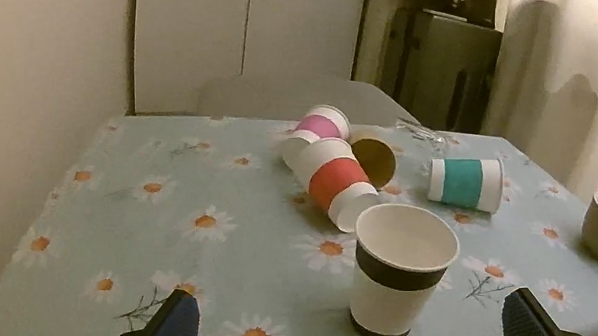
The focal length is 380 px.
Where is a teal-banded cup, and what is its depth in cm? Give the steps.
Pixel: (459, 182)
Edge pixels: (464, 207), (468, 159)
Size in pixels = sqrt((468 - 464)^2 + (207 - 159)^2) = 48 px
Real size: about 6.0 cm
Distance = focal length * real size / size in pixels = 380 * 6.0 / 48 = 47.5 cm
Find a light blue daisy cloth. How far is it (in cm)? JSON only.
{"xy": [195, 204], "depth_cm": 39.7}
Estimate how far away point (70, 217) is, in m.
0.328
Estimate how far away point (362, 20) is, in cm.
159.4
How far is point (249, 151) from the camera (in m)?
0.530
